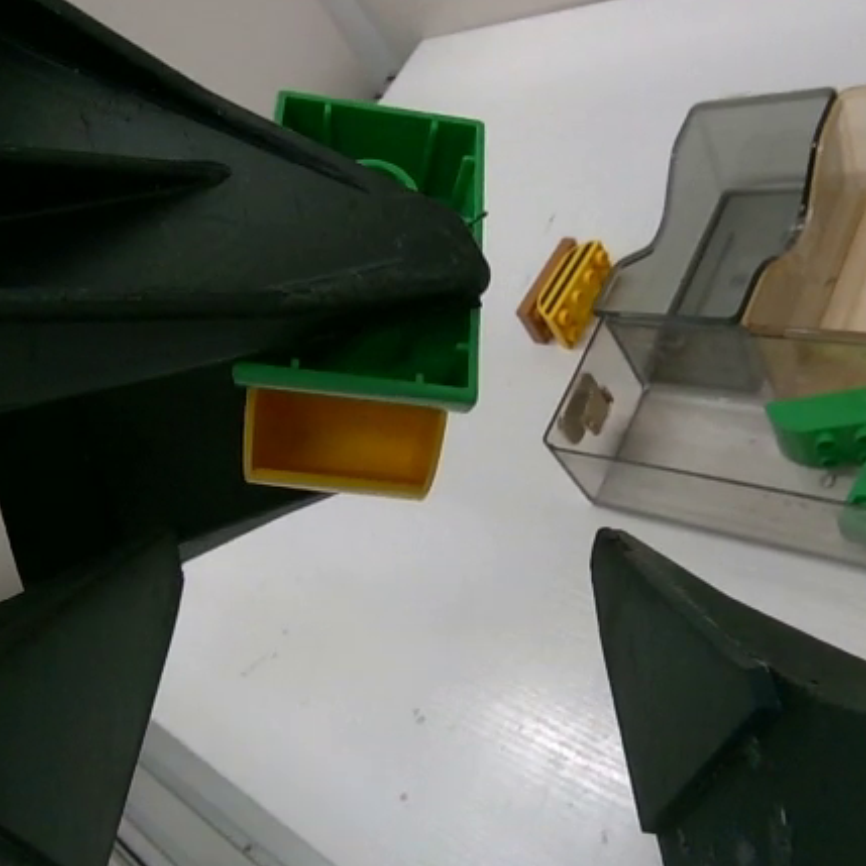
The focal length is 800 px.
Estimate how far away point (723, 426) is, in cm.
41.4
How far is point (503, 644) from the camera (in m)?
0.413
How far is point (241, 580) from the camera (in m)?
0.543
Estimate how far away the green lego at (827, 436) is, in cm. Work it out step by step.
Actual size ≈ 3.5 cm
Edges: (821, 393), (832, 467)
Size in pixels = √((832 - 821)² + (467 - 393)²) = 75 px
Distance = focal length × actual size / size in pixels = 800 × 3.5 / 75 = 37.3 cm
